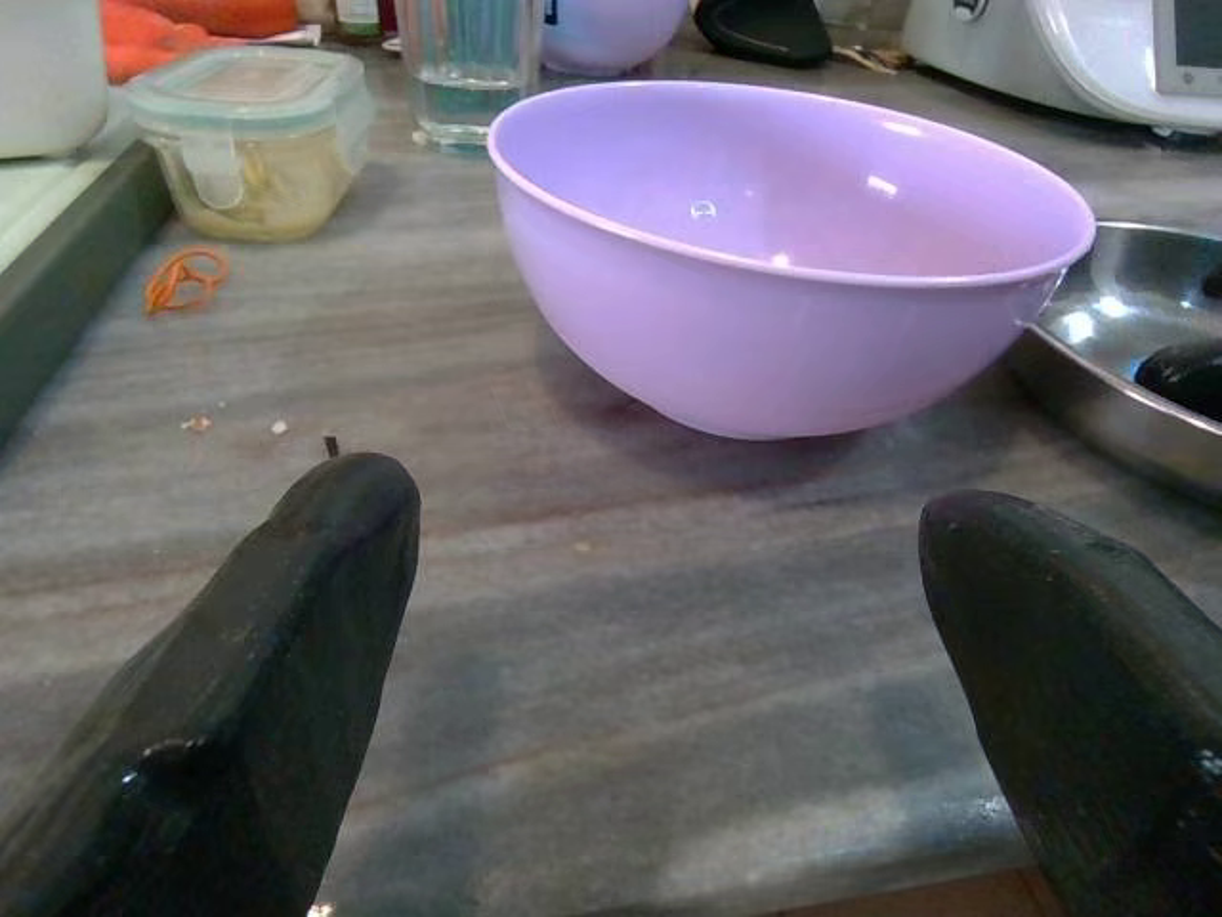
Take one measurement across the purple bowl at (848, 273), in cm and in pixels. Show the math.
True span ~ 11.3 cm
Edges: (509, 236), (1048, 296)
Span in pixels = sqrt((1048 - 509)**2 + (296 - 236)**2) = 542 px
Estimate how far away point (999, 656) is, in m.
0.084
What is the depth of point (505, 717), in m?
0.132
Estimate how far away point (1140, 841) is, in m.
0.063
